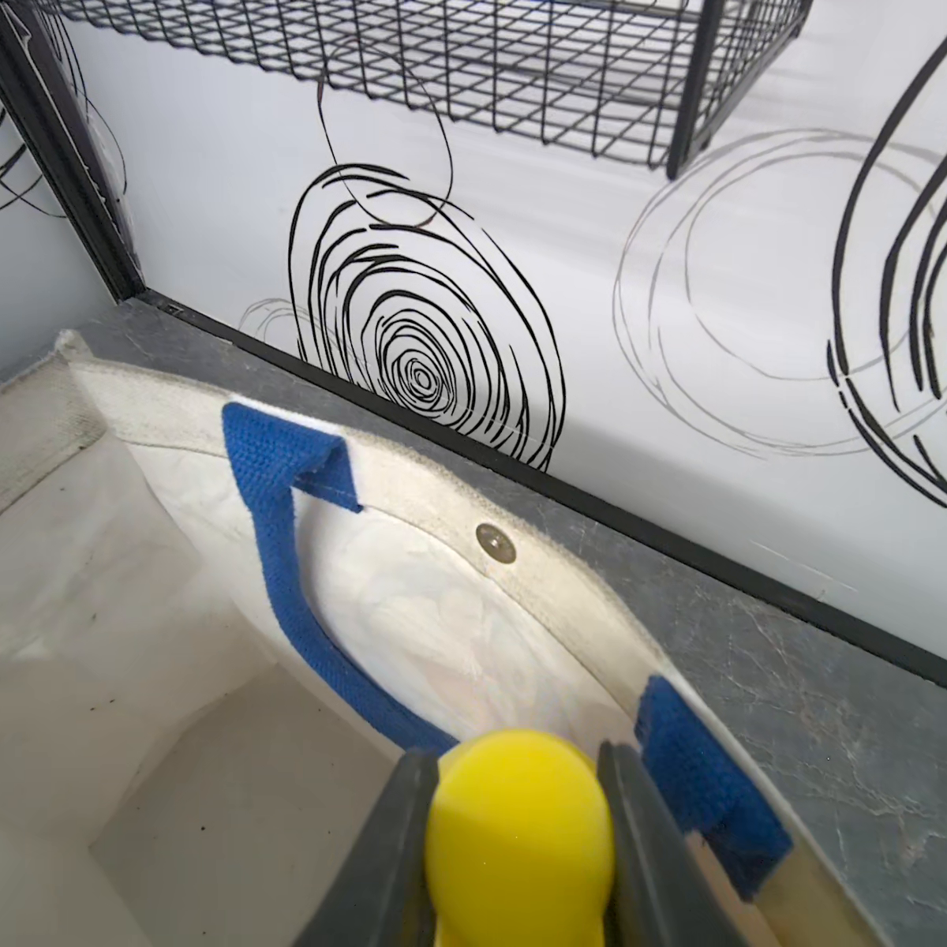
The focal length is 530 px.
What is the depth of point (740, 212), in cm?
29.4
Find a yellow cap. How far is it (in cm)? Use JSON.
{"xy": [517, 830], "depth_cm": 7.3}
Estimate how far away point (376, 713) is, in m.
0.265
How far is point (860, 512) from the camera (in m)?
0.362
